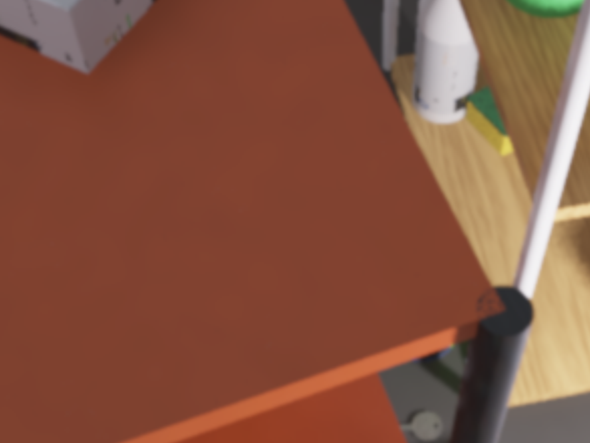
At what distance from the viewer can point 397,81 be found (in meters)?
1.168

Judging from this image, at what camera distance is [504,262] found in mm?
1027

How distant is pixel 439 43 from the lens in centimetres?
102.8

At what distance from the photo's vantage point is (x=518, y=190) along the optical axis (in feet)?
3.529

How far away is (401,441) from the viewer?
637 millimetres

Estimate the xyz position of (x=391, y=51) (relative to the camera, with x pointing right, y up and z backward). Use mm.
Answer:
(112, 198, -1169)

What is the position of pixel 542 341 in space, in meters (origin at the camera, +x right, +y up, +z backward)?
(0.239, -0.116, -0.977)

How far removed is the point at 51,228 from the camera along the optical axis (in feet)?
1.313

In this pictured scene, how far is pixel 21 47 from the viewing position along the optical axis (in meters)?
0.454

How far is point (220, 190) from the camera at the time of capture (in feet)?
1.334

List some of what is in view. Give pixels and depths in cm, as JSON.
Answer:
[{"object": "bottle", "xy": [441, 55], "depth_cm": 104.1}]
